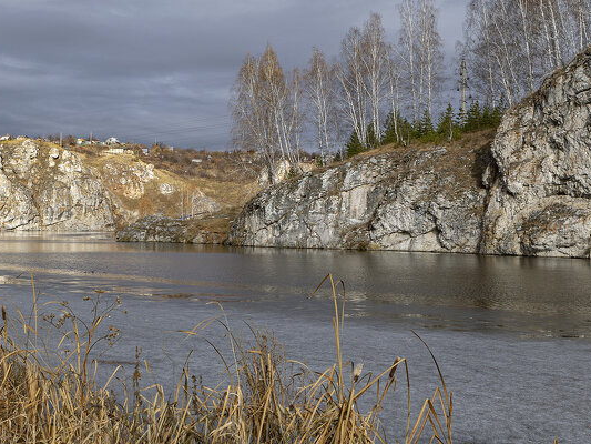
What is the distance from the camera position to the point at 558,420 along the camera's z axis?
20.1ft

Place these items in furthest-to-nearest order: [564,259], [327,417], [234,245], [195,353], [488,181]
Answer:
1. [234,245]
2. [488,181]
3. [564,259]
4. [195,353]
5. [327,417]

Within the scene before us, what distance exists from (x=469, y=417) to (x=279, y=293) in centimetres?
1023

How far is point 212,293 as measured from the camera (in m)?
16.0

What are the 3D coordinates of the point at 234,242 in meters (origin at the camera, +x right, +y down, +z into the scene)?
(-4.55, 1.51, 47.30)

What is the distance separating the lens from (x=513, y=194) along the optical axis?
35.4m

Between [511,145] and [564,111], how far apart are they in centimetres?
297

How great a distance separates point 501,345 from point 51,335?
628cm

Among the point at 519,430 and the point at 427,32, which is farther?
the point at 427,32

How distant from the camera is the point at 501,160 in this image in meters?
36.4

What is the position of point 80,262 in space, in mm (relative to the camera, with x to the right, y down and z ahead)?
(-8997, 1689, 26346)

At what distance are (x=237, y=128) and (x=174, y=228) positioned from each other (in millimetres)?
10456

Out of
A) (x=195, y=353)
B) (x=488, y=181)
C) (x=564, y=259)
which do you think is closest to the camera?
(x=195, y=353)

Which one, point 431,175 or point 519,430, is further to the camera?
point 431,175

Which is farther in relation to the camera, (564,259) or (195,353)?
(564,259)

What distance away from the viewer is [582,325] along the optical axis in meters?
12.0

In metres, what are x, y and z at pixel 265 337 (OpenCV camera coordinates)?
(-0.19, 0.68, 3.81)

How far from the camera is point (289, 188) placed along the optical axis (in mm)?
45979

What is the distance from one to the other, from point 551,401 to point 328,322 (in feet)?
17.1

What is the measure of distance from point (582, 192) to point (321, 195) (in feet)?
52.9

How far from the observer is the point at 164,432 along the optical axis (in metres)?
3.65

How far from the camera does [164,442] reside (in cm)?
359

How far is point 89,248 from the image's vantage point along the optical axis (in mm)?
40767
